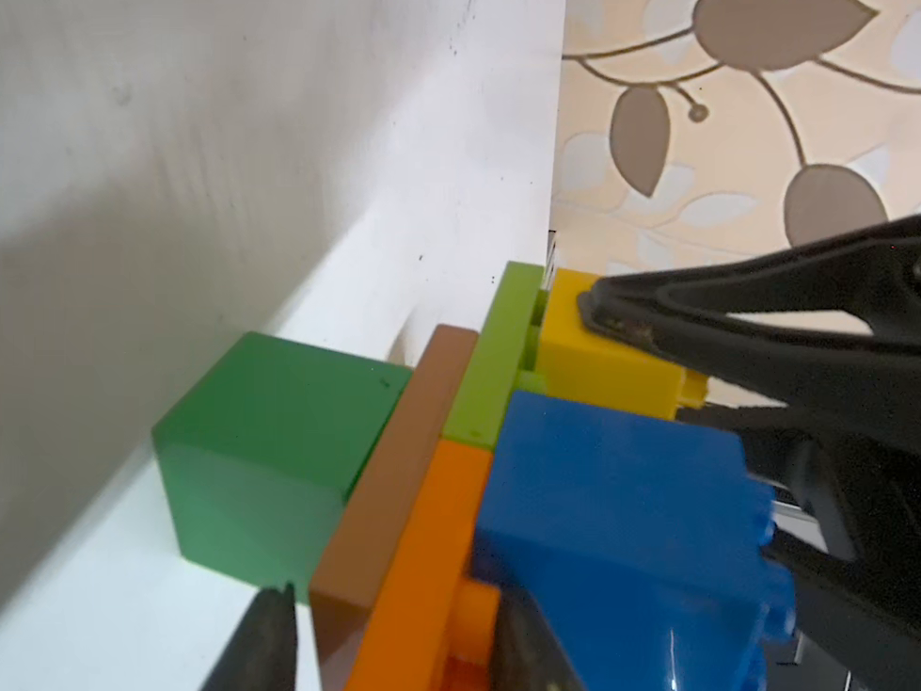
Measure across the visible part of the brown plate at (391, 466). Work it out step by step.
Real size ≈ 6.5 cm
Edge pixels: (318, 658), (445, 325)
Size in pixels = √((445 - 318)² + (658 - 325)²) = 356 px
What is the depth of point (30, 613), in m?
0.09
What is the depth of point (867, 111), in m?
0.55
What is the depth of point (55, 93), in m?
0.08
